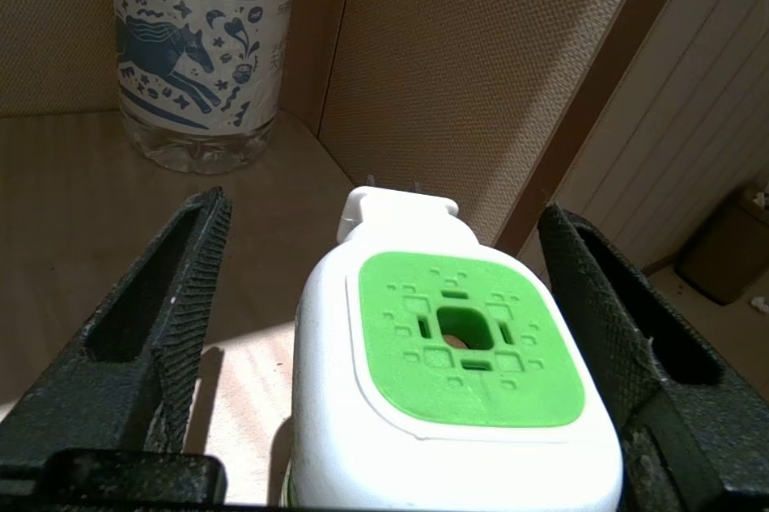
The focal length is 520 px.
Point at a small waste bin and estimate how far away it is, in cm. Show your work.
Location: (745, 236)
Edges: (710, 218), (764, 272)
Size in the image = √((764 − 710)² + (272 − 218)²) = 76 px
Real size ≈ 19.7 cm
Distance = focal length × real size / size in the image = 520 × 19.7 / 76 = 134.8 cm
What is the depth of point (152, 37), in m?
0.18
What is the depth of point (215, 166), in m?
0.22
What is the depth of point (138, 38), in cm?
18.7
